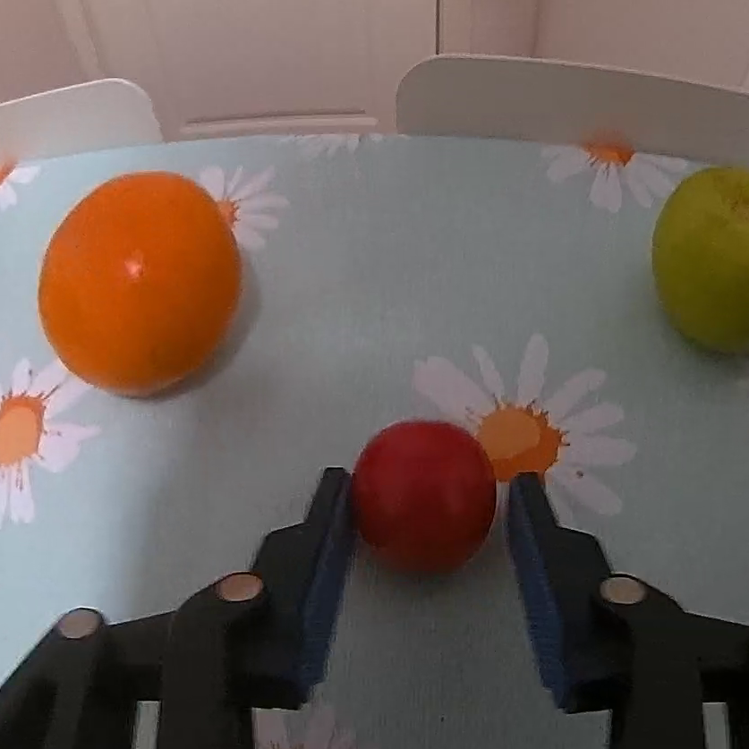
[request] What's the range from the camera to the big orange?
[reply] approximately 11.5 centimeters
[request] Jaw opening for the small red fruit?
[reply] approximately 3.0 centimeters
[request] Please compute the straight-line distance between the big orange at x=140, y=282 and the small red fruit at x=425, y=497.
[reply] approximately 8.0 centimeters
